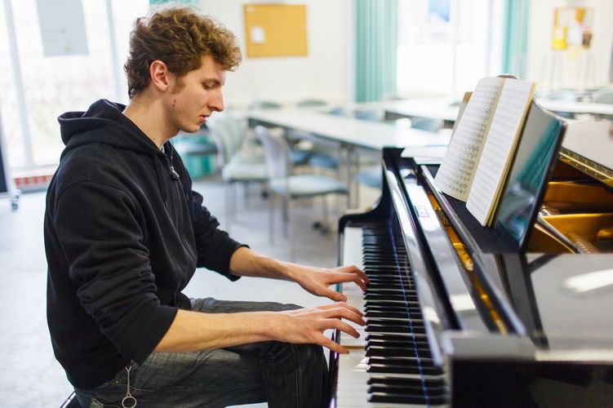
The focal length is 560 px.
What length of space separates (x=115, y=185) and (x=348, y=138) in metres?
2.72

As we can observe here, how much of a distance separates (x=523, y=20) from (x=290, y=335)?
7827 mm

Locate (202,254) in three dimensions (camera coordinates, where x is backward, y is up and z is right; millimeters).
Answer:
(-1628, -145, -300)

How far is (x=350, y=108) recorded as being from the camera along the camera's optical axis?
19.4 ft

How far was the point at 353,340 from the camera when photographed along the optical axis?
1.20 metres

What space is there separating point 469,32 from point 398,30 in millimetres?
1306

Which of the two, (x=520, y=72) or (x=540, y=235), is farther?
(x=520, y=72)

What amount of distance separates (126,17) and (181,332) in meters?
6.10

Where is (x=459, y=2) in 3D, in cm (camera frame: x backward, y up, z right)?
(-773, 277, 211)

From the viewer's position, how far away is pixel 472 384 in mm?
717

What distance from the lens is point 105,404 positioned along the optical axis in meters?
1.27

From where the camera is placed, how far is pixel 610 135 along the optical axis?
201 centimetres

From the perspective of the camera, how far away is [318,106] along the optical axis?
274 inches

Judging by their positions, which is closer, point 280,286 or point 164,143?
point 164,143

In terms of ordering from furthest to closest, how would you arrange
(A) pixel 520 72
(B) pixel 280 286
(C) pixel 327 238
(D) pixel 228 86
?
(A) pixel 520 72 > (D) pixel 228 86 > (C) pixel 327 238 > (B) pixel 280 286

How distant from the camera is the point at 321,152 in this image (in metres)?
5.11

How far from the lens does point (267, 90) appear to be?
7.02 m

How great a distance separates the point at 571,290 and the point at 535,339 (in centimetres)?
18

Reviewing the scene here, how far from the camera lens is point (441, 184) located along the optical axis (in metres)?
1.43

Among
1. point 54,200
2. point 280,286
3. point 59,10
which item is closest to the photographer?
point 54,200

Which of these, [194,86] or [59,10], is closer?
[194,86]

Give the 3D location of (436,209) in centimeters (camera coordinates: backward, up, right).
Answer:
(-136, -1, 31)

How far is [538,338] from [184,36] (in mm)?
914
